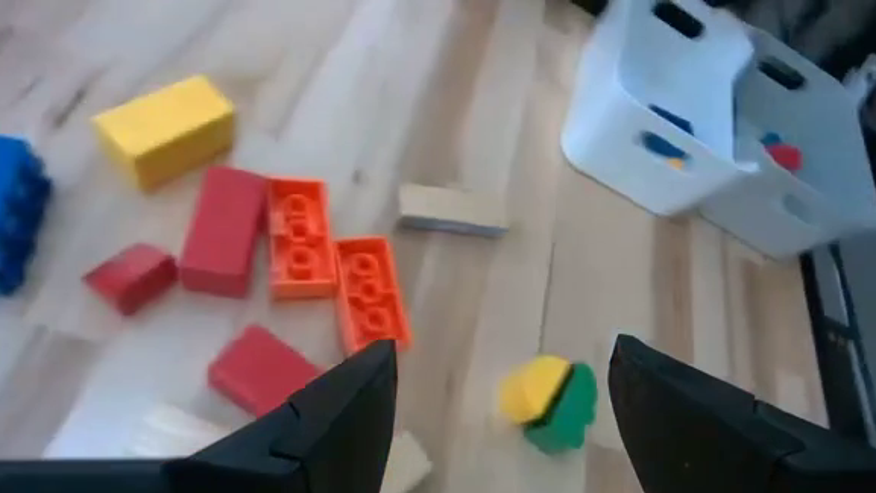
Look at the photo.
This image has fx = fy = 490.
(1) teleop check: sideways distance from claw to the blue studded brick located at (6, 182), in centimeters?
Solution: left by 20.3
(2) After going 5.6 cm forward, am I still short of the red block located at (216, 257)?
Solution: yes
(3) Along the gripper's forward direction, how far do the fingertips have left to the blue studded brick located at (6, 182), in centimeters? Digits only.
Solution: 11.2
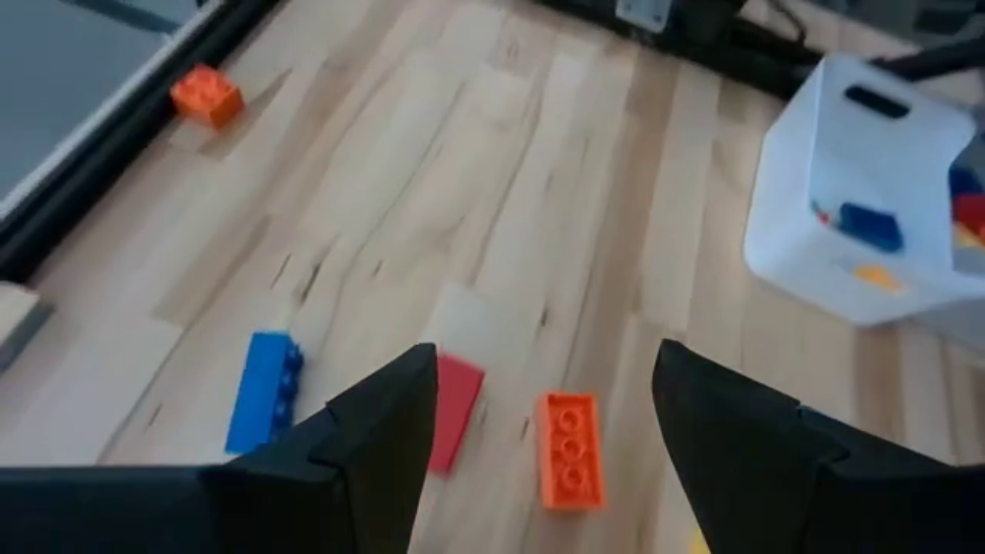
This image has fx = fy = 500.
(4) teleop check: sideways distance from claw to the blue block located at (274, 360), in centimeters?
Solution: left by 13.1
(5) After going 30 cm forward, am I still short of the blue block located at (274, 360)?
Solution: no
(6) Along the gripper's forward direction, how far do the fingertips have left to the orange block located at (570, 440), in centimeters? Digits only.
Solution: 14.6
